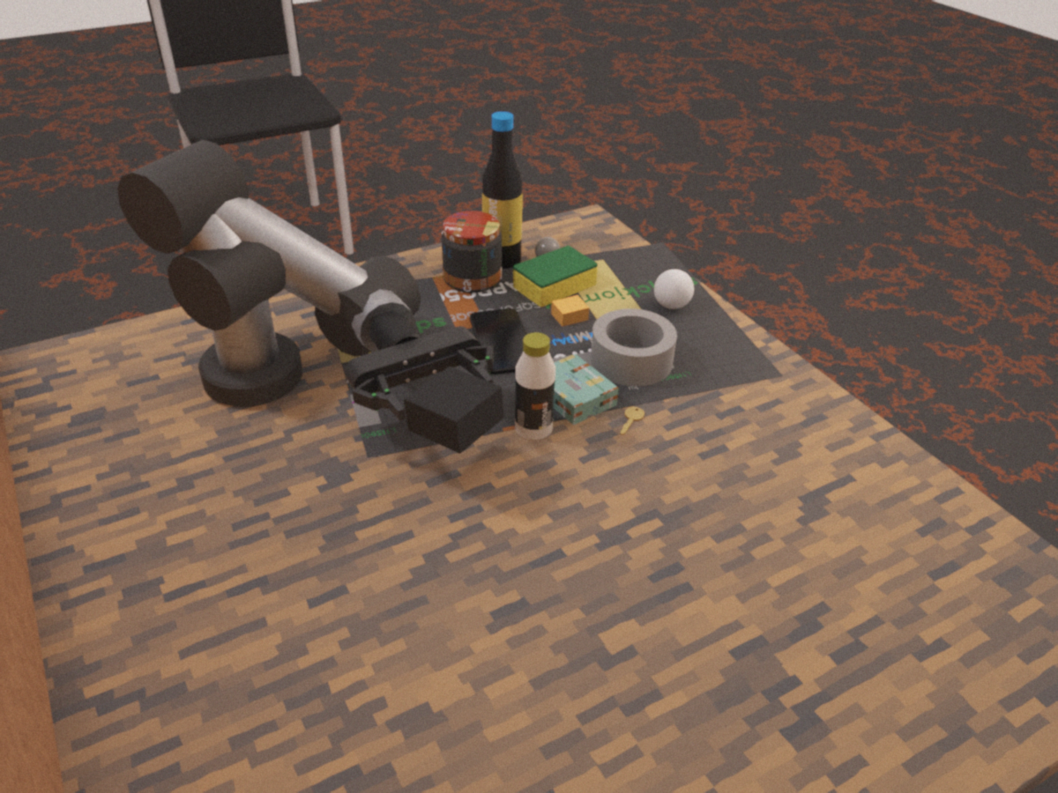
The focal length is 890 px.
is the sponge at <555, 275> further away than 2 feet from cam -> Yes.
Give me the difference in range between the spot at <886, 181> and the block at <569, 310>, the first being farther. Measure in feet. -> Approx. 7.1 feet.
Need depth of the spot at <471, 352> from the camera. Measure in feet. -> Approx. 3.5 feet.
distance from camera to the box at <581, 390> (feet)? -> Approx. 3.6 feet.
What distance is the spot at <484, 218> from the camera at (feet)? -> Approx. 4.3 feet.
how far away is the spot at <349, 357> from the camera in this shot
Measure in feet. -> Approx. 3.9 feet.
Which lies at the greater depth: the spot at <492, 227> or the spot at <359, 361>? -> The spot at <492, 227>.
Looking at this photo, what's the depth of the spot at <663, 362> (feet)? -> Approx. 3.7 feet.
